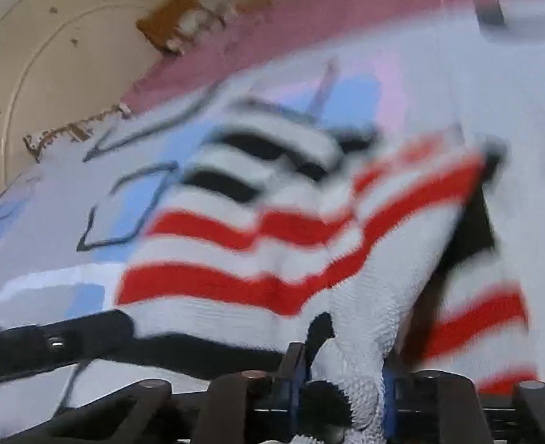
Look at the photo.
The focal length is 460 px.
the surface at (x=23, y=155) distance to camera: 138.9 cm.
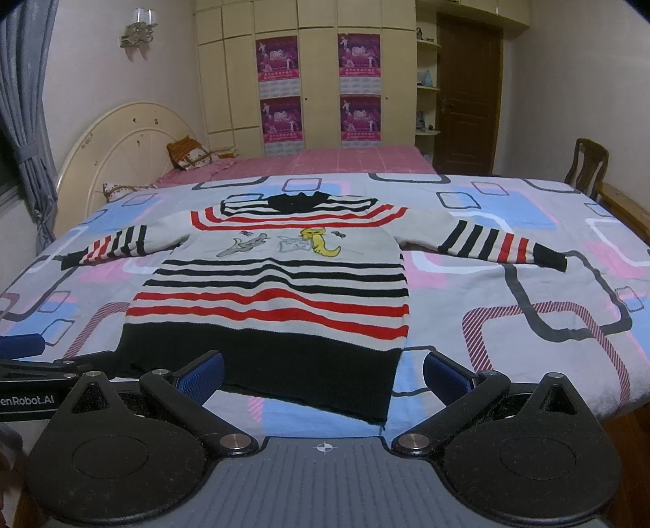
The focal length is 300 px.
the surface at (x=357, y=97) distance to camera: 243.4 cm.
